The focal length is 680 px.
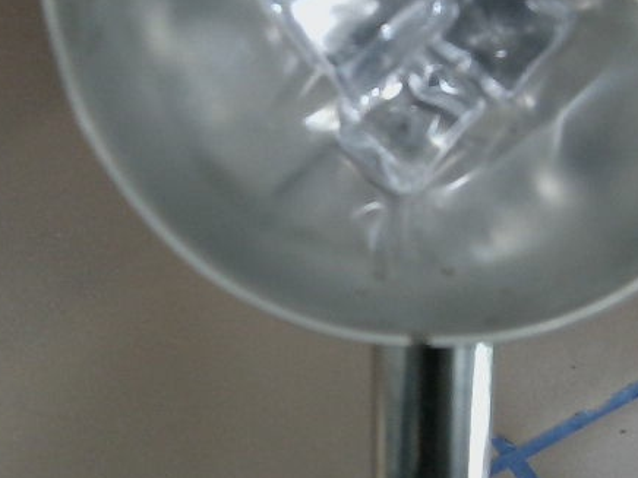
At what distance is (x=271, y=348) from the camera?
0.340m

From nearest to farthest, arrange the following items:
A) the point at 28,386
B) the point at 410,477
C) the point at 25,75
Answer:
1. the point at 410,477
2. the point at 25,75
3. the point at 28,386

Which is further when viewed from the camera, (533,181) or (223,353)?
(223,353)

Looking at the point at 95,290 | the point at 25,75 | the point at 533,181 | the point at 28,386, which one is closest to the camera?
the point at 533,181

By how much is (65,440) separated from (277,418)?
0.107 metres

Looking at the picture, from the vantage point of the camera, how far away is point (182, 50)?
108mm

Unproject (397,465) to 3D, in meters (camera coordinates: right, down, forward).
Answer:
(0.009, 0.025, 0.075)

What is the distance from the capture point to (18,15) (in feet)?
0.847

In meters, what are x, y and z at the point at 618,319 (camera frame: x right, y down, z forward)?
(0.156, 0.042, 0.348)

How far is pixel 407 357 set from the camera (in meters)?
0.076

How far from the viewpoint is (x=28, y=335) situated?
1.066 feet

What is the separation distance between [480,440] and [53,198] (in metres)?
0.257

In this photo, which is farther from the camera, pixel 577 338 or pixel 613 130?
pixel 577 338

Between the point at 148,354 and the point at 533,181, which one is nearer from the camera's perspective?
the point at 533,181

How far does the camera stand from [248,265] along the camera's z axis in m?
0.097

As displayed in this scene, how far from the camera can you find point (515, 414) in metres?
0.373

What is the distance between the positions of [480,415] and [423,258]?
0.082 feet

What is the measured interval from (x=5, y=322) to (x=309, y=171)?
0.862ft

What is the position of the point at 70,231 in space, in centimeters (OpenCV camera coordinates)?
(-10.8, -0.3, 30.2)

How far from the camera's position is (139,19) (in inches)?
4.19

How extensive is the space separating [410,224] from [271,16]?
4.1 centimetres

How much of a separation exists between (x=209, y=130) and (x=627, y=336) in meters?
0.313

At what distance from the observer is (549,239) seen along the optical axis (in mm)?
98
